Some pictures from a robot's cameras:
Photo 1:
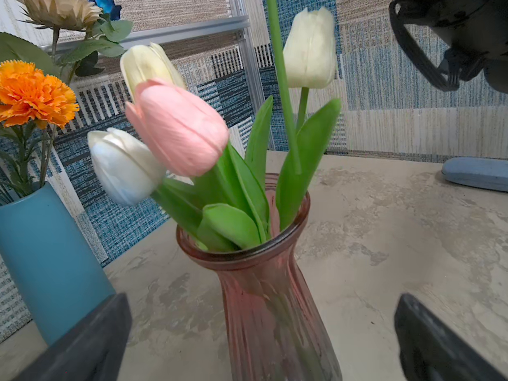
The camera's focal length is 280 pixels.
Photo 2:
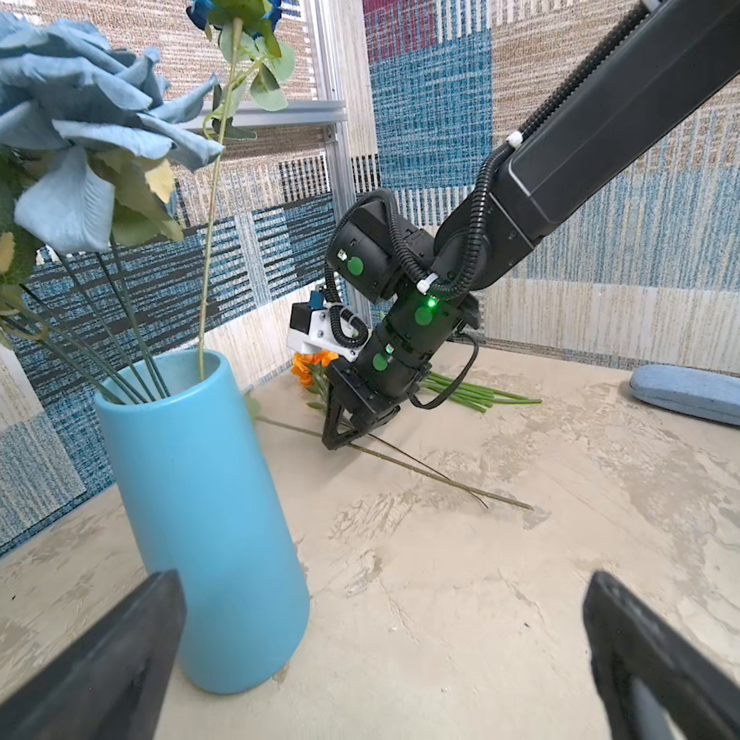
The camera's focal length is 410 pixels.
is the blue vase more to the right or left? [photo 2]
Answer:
Left.
